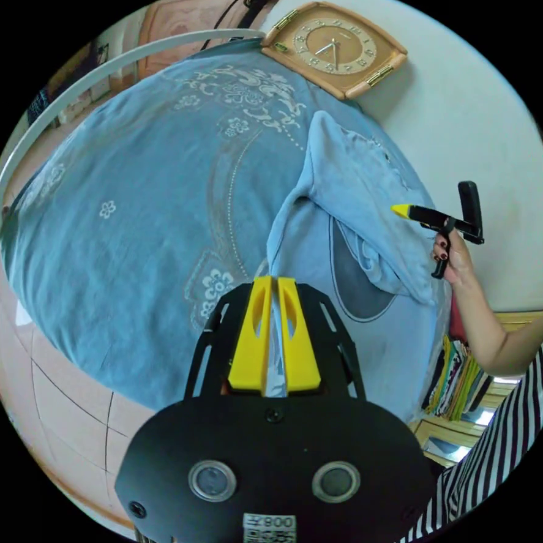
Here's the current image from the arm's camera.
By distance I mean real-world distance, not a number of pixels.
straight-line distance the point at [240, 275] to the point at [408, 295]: 0.536 m
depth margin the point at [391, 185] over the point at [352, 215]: 0.134 m
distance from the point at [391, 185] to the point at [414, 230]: 0.196 m
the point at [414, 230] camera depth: 0.518 m
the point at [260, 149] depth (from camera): 0.316 m
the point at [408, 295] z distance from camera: 0.454 m
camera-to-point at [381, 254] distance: 0.387 m
